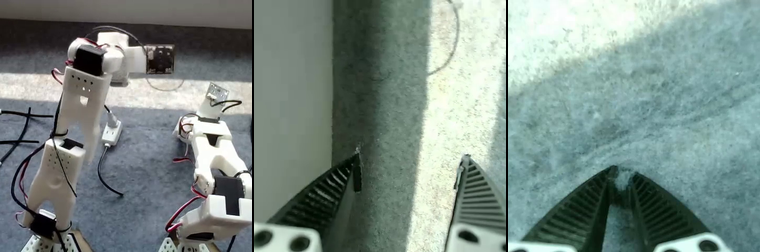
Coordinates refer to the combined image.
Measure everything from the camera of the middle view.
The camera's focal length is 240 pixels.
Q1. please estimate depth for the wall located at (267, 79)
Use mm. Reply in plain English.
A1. Seen from the camera, the wall located at (267, 79) lies at a depth of 299 millimetres.

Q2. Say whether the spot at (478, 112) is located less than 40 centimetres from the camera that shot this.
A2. Yep

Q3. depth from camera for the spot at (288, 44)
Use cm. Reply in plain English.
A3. The estimated depth of the spot at (288, 44) from the camera is 31.3 centimetres.

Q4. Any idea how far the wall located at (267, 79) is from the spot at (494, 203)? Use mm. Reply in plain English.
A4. As the crow flies, the wall located at (267, 79) to the spot at (494, 203) is 293 millimetres.

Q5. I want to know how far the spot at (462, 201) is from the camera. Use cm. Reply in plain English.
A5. In camera coordinates, the spot at (462, 201) has a depth of 9.1 centimetres.

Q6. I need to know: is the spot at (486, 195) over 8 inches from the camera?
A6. Nope

